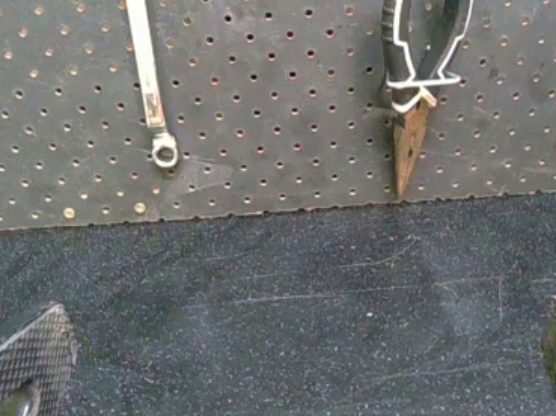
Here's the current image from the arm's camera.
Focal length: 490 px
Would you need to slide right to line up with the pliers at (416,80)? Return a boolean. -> true
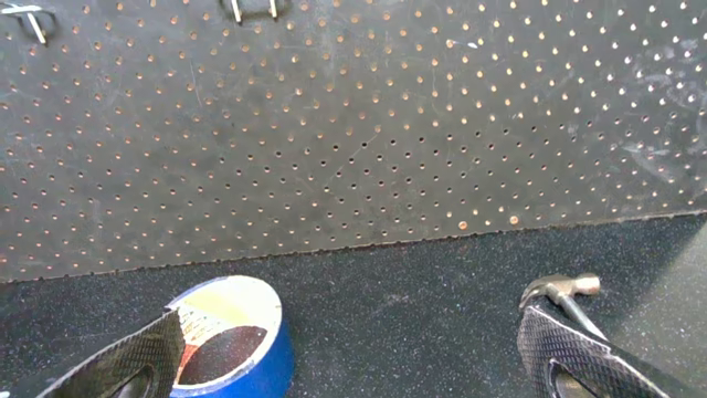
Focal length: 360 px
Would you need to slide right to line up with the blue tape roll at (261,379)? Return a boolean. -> false
